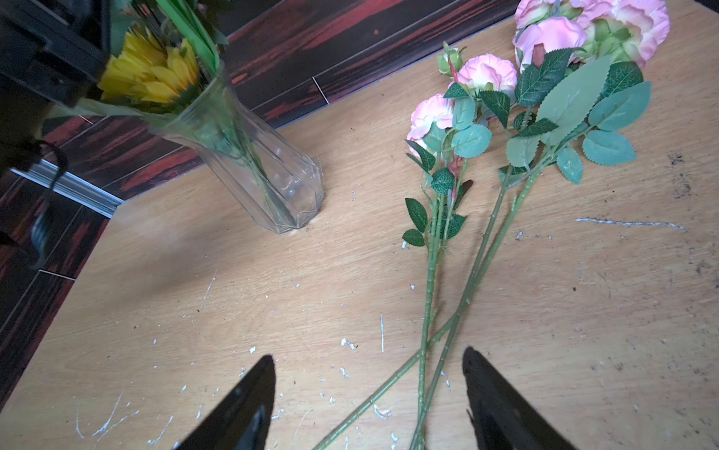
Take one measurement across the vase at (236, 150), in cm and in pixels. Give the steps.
Real size: about 17.7 cm
Edge pixels: (192, 102), (305, 224)
Apparent size = sqrt((305 - 192)^2 + (224 - 102)^2) = 166 px
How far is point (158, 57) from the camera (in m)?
0.205
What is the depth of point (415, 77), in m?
0.415
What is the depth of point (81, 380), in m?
0.392
